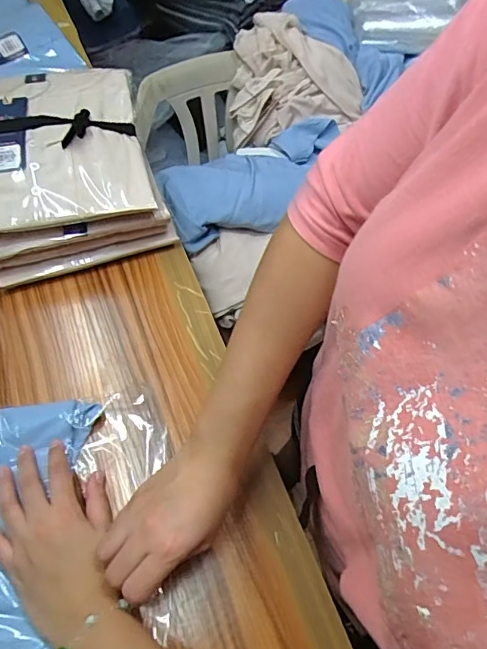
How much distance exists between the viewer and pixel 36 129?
524mm

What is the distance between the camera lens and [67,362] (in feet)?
1.63

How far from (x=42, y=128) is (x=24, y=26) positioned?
284 mm

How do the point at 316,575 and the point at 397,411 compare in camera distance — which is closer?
the point at 397,411

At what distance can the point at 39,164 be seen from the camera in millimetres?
501

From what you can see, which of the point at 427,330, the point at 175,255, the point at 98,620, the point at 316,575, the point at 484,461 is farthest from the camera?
the point at 175,255

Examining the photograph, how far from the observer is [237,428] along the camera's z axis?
1.212ft

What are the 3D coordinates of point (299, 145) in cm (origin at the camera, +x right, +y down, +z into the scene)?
(11.6, -36.9, 96.9)

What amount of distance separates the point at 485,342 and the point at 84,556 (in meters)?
0.33

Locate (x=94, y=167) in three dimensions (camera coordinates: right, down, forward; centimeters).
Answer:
(-16.4, -17.3, 51.5)

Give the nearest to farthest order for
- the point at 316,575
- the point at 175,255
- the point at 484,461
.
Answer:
the point at 484,461 → the point at 316,575 → the point at 175,255

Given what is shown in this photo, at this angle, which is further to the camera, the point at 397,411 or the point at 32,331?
the point at 32,331

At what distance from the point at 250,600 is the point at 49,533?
0.562 ft

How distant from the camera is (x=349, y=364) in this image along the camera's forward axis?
0.26 m

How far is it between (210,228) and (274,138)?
0.970 feet

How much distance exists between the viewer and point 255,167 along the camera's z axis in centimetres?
88.3

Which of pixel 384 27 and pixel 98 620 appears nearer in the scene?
pixel 98 620

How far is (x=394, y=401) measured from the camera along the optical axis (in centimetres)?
22.9

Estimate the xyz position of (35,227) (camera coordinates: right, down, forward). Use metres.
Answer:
(-0.218, -0.102, 0.491)

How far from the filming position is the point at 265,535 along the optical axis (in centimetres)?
42.2

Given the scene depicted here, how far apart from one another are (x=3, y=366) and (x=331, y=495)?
1.161ft

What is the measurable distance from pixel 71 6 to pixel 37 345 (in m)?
1.03

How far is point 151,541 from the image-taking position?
0.34 m
